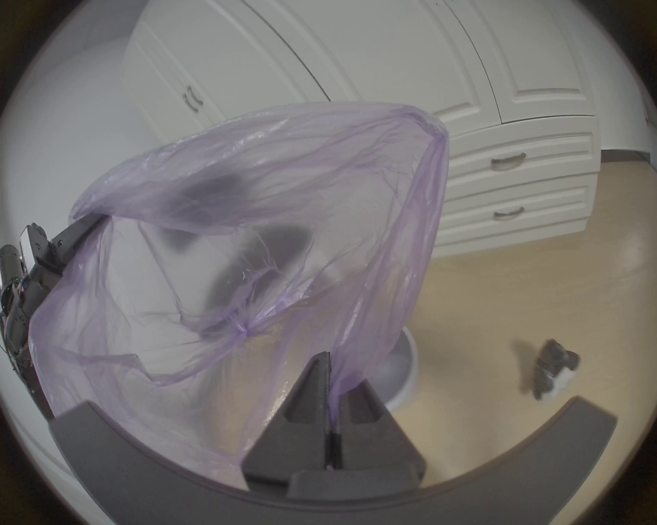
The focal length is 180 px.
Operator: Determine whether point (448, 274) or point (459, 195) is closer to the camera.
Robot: Comparing how far point (448, 274) and point (459, 195) are from the camera, the nearer is point (459, 195).
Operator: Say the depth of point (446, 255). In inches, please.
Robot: In this image, the depth of point (446, 255) is roughly 25.3 inches.
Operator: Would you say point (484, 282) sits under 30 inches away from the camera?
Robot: Yes
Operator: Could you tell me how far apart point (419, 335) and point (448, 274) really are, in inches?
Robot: A straight line from point (419, 335) to point (448, 274) would be 10.2 inches long.
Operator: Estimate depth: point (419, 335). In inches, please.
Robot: As far as I can tell, point (419, 335) is 19.9 inches from the camera.
